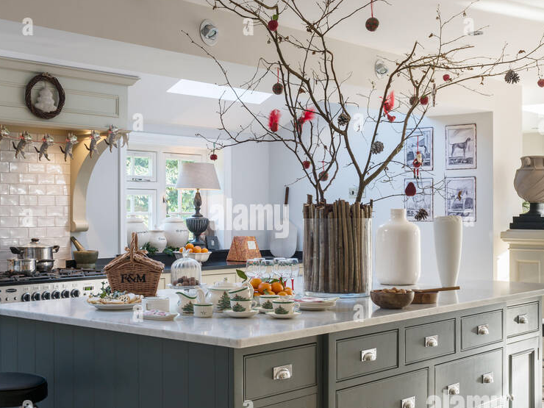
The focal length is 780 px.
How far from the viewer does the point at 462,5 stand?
4.61m

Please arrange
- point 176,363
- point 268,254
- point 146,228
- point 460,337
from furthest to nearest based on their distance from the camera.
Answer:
point 268,254 → point 146,228 → point 460,337 → point 176,363

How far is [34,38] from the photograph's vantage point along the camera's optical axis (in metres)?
3.89

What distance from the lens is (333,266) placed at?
144 inches

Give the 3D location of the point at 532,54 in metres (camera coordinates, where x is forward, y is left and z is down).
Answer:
(5.95, -1.94, -1.11)

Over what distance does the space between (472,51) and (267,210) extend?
3.11 metres

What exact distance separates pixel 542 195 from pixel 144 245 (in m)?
3.34

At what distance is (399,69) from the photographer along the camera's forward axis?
3.76 m

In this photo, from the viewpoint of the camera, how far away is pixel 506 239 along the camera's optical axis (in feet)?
21.3

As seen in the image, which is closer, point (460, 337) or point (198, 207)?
point (460, 337)

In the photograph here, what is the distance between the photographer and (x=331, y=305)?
10.6ft

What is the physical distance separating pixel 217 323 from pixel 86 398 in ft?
2.16

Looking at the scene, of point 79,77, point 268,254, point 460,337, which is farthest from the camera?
point 268,254

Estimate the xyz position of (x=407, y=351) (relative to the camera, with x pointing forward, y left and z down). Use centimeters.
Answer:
(335, -59, 64)

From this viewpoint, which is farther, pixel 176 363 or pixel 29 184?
pixel 29 184

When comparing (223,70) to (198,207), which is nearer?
(223,70)

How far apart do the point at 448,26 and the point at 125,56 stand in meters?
2.08

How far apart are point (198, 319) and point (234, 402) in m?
0.55

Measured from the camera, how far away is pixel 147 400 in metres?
2.80

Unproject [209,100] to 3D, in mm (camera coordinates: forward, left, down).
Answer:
(7059, 561, -929)

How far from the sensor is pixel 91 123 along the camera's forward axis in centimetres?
582

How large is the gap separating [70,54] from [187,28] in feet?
2.14

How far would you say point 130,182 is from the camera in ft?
22.8
